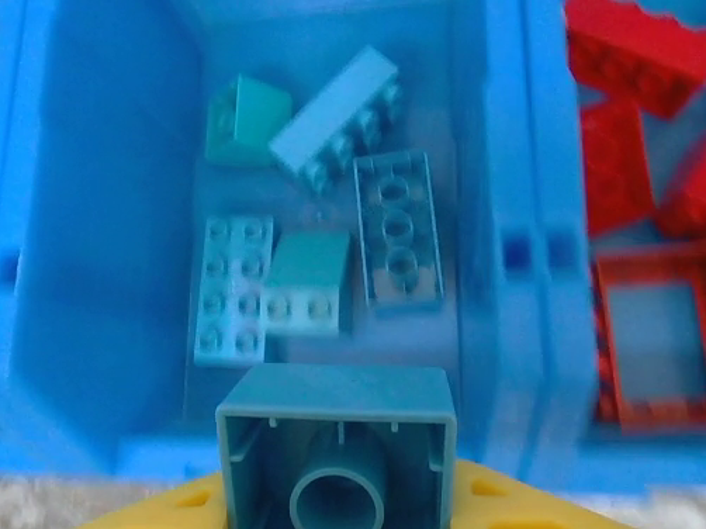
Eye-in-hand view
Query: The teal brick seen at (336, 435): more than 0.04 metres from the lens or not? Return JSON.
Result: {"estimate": true}
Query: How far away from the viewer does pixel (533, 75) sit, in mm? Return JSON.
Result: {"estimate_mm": 145}
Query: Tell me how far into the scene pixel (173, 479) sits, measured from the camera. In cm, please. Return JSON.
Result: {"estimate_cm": 19.0}
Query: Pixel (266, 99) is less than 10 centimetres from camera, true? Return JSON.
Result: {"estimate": false}
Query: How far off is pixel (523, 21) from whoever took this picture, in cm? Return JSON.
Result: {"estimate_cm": 15.0}
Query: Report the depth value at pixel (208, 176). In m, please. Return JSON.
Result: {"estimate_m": 0.270}
